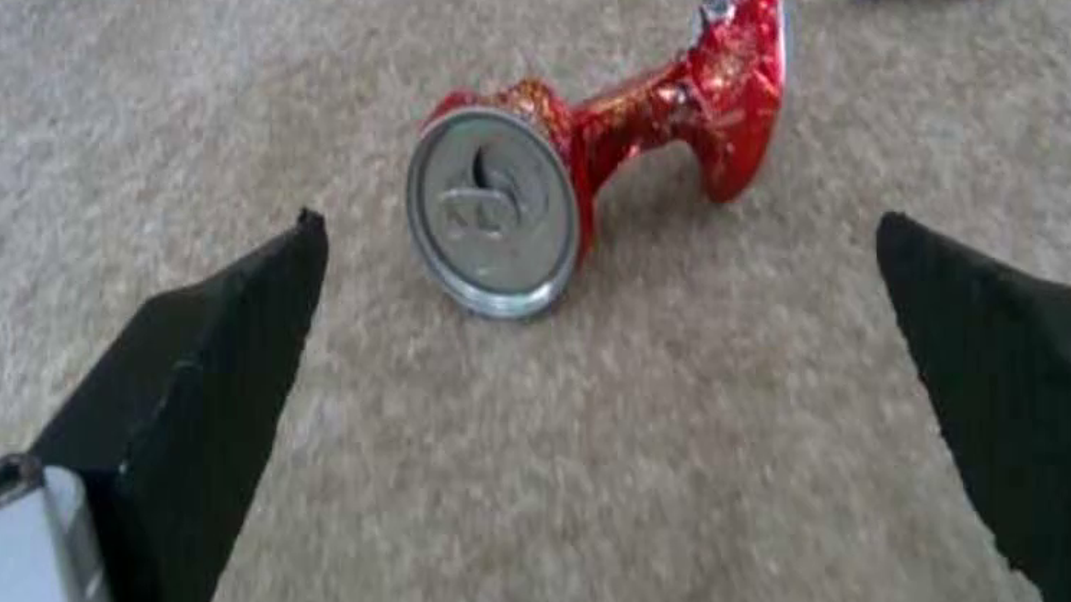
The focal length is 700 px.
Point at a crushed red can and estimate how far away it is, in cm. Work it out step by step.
Position in the image: (513, 164)
Edges: (415, 239), (785, 71)
Span in pixels = √((785 - 415)² + (239 - 71)²) = 406 px
True span ≈ 11.9 cm
Depth = focal length × true span / span in pixels = 700 × 11.9 / 406 = 20.5 cm
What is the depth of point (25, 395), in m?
0.239
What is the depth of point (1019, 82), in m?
0.257
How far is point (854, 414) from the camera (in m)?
0.192
